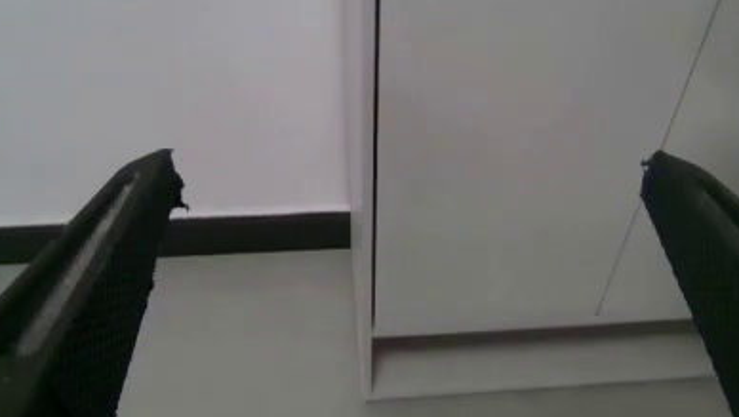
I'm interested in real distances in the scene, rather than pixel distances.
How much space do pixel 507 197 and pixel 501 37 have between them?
133 mm

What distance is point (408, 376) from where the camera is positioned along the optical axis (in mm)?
656

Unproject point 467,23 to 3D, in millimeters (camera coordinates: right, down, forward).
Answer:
(57, -109, 364)

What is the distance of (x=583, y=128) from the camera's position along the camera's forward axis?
427 mm

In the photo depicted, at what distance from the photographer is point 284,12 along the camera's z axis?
58.4 centimetres

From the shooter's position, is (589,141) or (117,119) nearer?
(589,141)

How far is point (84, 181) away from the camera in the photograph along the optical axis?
27.07 inches

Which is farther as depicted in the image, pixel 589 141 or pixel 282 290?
pixel 282 290

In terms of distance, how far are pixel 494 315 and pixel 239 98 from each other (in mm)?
332

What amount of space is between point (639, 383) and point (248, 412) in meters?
0.41

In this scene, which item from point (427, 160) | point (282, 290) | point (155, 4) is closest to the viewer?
point (427, 160)

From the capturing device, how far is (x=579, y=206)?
0.48m

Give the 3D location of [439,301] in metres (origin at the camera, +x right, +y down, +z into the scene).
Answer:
(0.059, 0.080, 0.538)

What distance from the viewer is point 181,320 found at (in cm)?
70.4

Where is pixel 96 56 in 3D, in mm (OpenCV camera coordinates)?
(-265, -148, 596)

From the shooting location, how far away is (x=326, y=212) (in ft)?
2.42

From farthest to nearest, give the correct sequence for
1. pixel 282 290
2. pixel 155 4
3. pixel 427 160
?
pixel 282 290
pixel 155 4
pixel 427 160

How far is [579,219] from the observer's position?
489mm

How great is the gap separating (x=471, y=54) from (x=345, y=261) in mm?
426

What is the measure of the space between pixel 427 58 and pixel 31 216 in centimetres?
54.8

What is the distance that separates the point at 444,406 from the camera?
2.130 ft

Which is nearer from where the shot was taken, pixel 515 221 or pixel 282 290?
pixel 515 221

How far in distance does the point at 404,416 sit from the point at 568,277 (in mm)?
228
